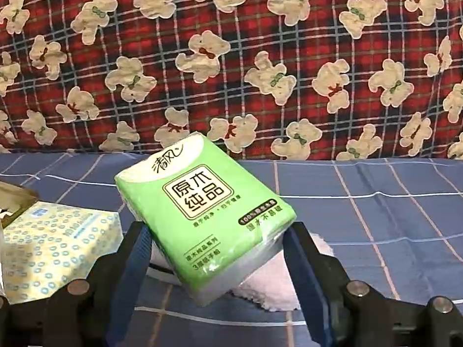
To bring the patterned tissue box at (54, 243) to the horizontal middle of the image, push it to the right.
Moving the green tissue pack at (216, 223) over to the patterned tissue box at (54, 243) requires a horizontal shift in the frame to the left.
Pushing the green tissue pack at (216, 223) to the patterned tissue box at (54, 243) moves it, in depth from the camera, farther
